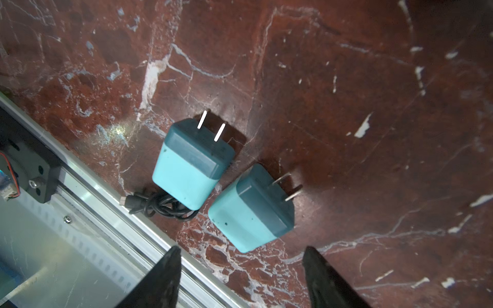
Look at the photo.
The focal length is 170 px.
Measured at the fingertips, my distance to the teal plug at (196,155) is 6 centimetres.
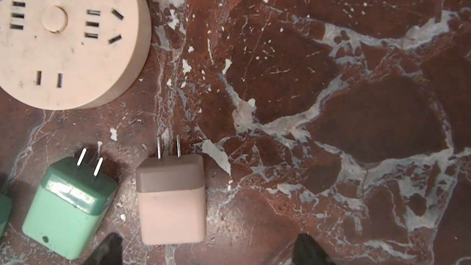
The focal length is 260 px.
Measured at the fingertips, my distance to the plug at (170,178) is 7 centimetres.
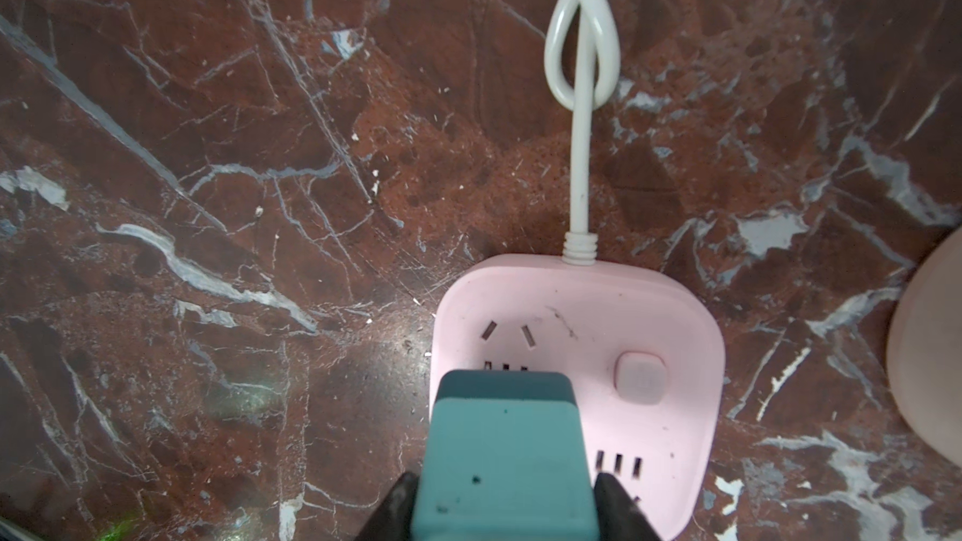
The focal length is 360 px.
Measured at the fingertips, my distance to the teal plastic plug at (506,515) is 2 centimetres.
